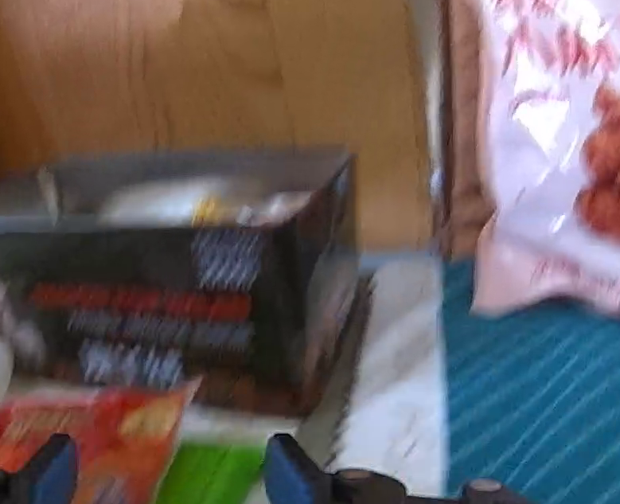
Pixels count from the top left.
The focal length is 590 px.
Q1. How far is the point at x=563, y=212 from me, looking through this camera?
A1. 28.2 centimetres

Q2. Can you tell how far the point at x=422, y=93 is from the camera?
A2. 39.4 centimetres

Q3. nearer the camera? the point at x=83, y=485 or the point at x=559, y=353
A3. the point at x=83, y=485

